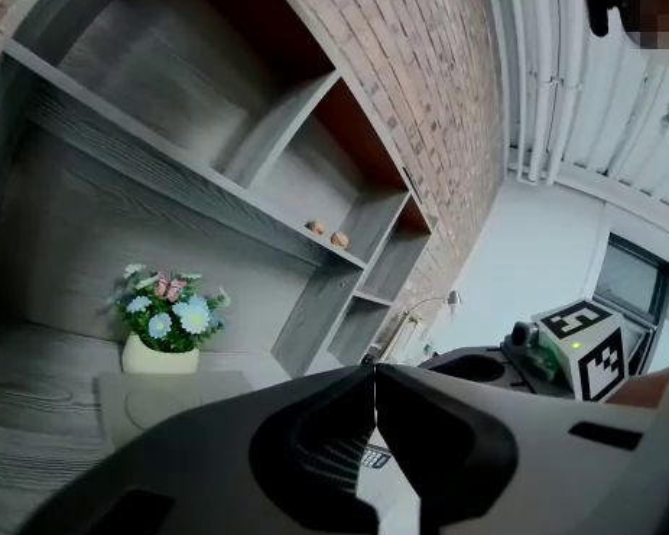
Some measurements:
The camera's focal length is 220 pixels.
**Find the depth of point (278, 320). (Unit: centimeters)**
56.2 cm

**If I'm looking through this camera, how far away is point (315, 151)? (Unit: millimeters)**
423 mm

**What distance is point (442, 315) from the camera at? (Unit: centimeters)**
178.2 cm

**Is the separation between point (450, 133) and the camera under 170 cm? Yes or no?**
yes

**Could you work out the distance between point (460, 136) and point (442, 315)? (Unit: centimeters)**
150.0 cm

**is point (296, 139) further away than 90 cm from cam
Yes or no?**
no

